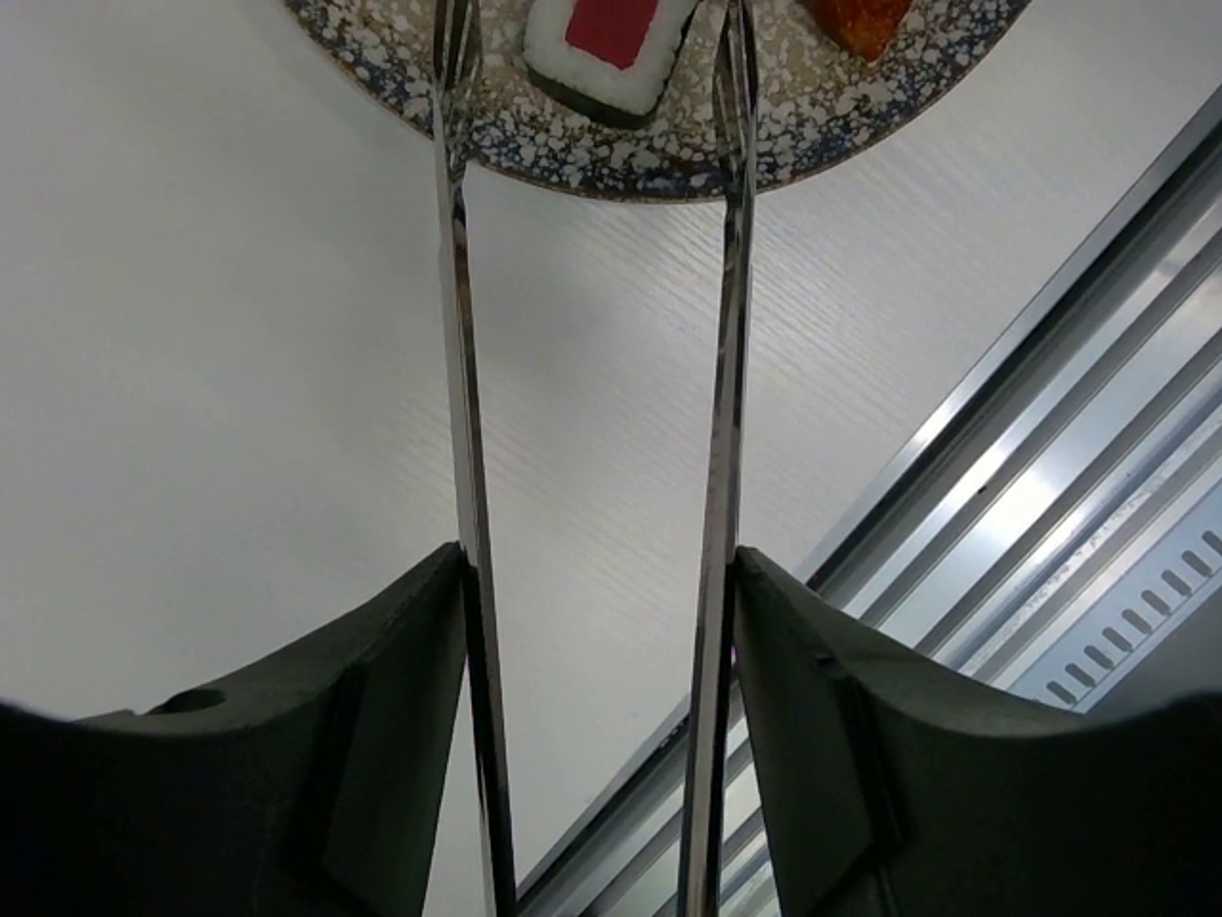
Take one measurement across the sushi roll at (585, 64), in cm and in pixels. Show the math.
True size ~ 4.0 cm
Opposite edges: (527, 64), (673, 64)
Size in the image = 673 - 527 = 146 px
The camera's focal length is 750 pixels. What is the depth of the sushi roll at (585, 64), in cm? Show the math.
Depth = focal length * true size / size in the image = 750 * 4.0 / 146 = 20.5 cm
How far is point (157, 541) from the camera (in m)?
0.275
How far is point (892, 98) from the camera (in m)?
0.228
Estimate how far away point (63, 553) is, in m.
0.274
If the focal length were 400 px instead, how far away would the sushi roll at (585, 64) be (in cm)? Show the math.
Depth = focal length * true size / size in the image = 400 * 4.0 / 146 = 11.0 cm
